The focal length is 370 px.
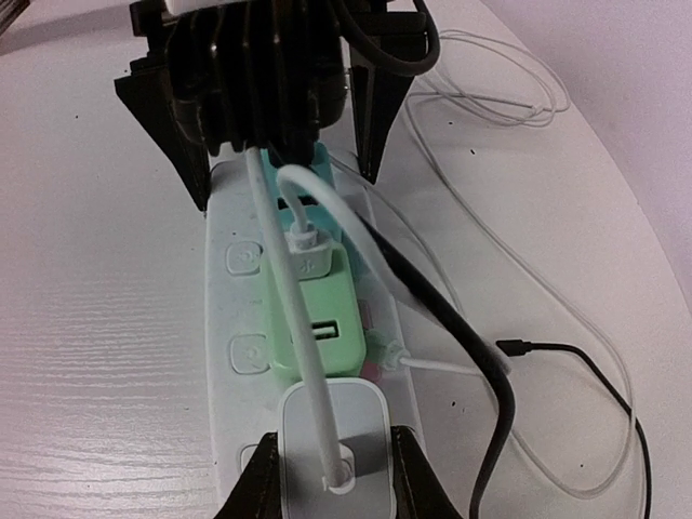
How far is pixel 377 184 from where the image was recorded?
0.741 feet

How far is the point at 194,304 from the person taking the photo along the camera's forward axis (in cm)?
17.3

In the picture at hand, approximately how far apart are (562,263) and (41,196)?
35.0 centimetres

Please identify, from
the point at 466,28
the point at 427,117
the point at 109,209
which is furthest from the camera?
the point at 466,28

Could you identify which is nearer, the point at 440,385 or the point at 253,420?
the point at 253,420

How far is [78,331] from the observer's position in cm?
15.5

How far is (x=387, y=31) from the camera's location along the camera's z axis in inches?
4.81

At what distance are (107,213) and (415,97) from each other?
24.3 centimetres

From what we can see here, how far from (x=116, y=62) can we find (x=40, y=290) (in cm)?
22.6

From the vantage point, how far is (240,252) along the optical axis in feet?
0.49

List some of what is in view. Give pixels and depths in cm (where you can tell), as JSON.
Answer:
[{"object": "mint-green plug", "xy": [320, 314]}, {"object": "teal plug", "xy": [319, 222]}, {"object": "white plug", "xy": [330, 438], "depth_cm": 7.9}, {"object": "black USB cable", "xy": [514, 348]}]

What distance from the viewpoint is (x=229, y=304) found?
14.2cm

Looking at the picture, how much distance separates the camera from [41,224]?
18.0 centimetres

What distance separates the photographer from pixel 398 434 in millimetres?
87

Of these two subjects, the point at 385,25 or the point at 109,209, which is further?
the point at 109,209

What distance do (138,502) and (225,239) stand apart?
0.413 feet

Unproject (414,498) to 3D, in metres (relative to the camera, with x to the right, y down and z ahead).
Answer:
(0.015, 0.047, 0.062)

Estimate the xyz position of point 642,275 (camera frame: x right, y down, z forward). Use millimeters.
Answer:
(243, 12, 228)
